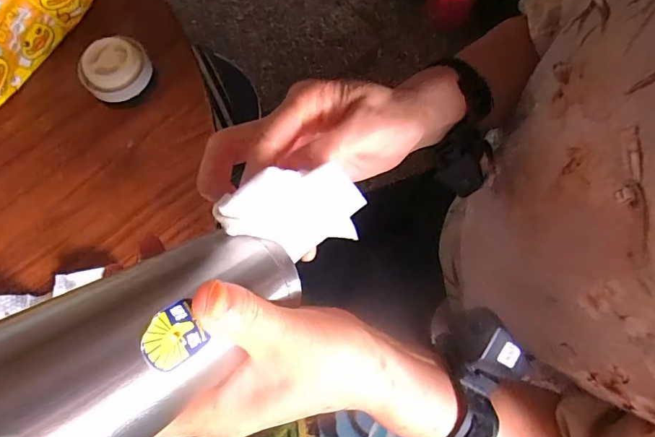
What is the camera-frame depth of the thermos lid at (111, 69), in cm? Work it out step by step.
Edges: (77, 69), (153, 69)
Physical size across the line of sight ≈ 7.6 cm
Apparent size = 153 - 77 = 76 px
Focal length ≈ 440 px
Depth = focal length × physical size / apparent size = 440 × 7.6 / 76 = 44.0 cm
